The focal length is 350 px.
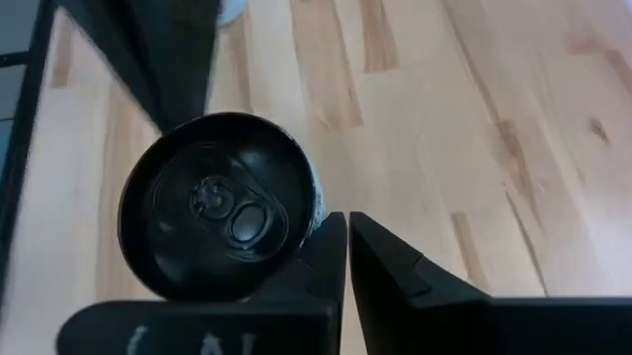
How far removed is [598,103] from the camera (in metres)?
0.265

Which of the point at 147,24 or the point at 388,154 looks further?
the point at 388,154

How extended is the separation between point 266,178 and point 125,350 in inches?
2.72

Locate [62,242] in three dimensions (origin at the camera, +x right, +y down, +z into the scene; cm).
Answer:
(-18.6, 4.8, 25.7)

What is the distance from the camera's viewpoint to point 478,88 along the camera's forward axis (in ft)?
0.910

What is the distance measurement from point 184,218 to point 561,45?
330 mm

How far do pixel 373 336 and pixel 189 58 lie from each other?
0.090 metres

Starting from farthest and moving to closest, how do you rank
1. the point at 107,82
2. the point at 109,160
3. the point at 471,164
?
the point at 107,82 → the point at 109,160 → the point at 471,164

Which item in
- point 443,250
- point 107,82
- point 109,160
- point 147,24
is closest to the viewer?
point 147,24

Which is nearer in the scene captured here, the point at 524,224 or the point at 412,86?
the point at 524,224

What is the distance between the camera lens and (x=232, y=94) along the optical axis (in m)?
0.293

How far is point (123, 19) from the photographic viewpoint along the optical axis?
0.319 ft

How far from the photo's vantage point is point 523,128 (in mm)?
262

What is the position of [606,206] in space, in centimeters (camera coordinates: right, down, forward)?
(20.1, 2.0, 23.7)

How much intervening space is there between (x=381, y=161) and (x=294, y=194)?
6.60 inches

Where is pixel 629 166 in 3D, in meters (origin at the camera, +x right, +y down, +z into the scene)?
(0.224, -0.008, 0.245)

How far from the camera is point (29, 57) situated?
326 millimetres

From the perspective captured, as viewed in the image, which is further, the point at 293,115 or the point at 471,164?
the point at 293,115

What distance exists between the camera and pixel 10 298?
0.805 ft

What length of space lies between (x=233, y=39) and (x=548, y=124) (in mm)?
273

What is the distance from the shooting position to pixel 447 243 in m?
0.236

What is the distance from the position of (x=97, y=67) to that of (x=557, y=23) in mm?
411

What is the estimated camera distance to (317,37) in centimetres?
30.9
